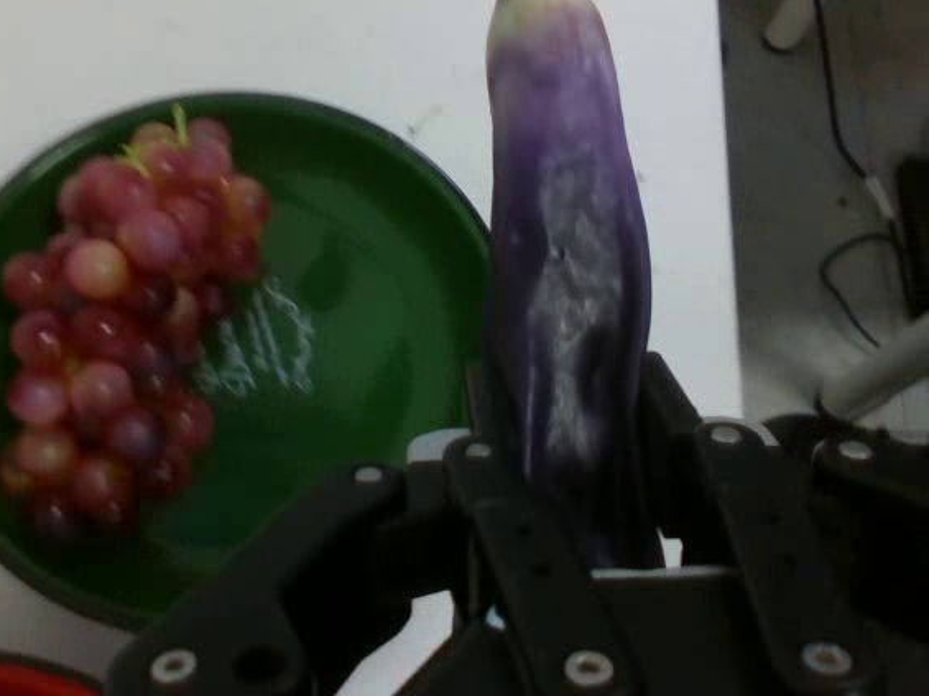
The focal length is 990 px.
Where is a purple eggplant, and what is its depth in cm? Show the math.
Position in the image: (569, 300)
Edge pixels: (492, 240), (647, 234)
Size in pixels = sqrt((647 - 492)^2 + (240 - 234)^2) = 155 px
Real size: about 2.7 cm
Depth = focal length * real size / size in pixels = 990 * 2.7 / 155 = 17.2 cm
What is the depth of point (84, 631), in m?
0.357
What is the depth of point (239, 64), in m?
0.458
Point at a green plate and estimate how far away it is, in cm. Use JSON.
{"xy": [342, 354], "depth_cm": 40.7}
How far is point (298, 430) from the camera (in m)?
0.393
